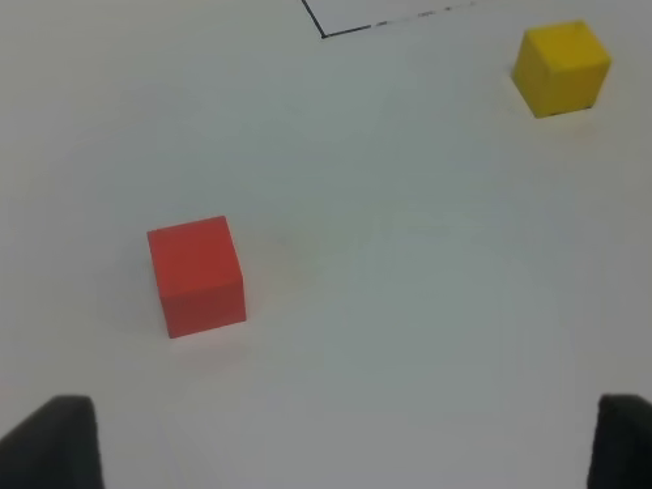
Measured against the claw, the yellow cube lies right.
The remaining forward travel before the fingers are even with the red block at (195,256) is 248 millimeters.
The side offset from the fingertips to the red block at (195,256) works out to 68 millimeters to the left.
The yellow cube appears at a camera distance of 474 millimeters.
